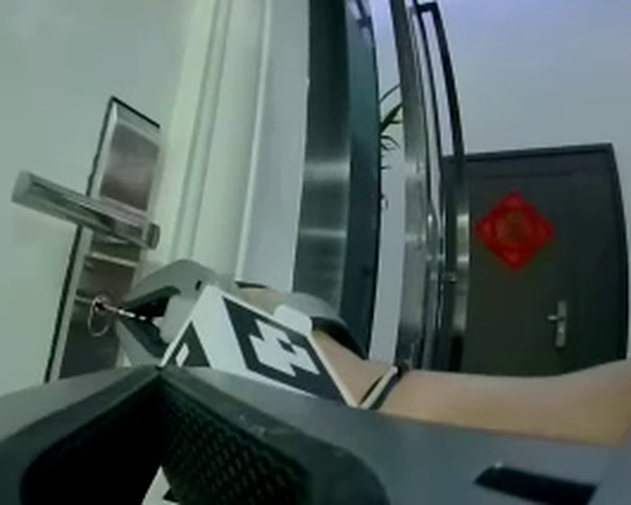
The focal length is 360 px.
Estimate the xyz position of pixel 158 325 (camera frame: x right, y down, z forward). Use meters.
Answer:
(-0.114, 0.059, 0.257)

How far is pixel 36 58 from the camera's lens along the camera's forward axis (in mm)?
202

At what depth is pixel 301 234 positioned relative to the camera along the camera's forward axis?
24.59 inches

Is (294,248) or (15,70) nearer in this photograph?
(15,70)

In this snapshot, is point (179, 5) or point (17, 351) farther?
point (179, 5)

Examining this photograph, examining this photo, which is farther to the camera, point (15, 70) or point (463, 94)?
point (463, 94)

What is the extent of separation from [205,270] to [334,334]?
0.297ft

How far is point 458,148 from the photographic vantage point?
1.400 m

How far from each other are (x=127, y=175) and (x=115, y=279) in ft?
0.336

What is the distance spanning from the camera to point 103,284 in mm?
281

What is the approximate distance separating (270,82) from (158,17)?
0.213 meters

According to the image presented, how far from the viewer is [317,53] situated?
70.8 centimetres

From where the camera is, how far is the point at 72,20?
228 mm

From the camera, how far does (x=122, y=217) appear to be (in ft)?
0.789

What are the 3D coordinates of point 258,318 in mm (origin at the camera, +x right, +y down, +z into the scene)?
(-26, 32, 178)

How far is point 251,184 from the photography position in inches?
16.78

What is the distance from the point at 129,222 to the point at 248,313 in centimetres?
13.8

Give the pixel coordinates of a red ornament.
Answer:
[515,227]
